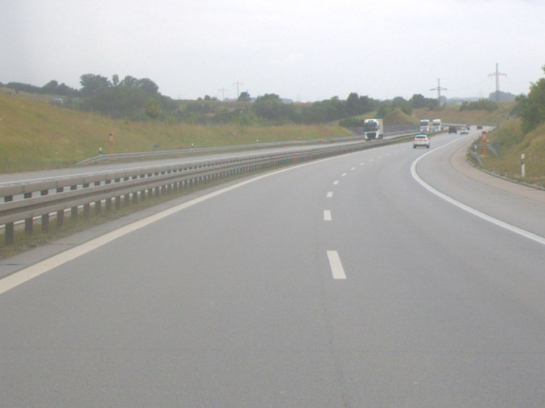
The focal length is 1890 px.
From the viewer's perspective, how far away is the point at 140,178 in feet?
144

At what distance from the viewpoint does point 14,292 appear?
62.7ft

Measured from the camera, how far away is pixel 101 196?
36580 millimetres

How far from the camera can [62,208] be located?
31.4 metres

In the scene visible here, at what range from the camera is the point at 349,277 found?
21.9 m
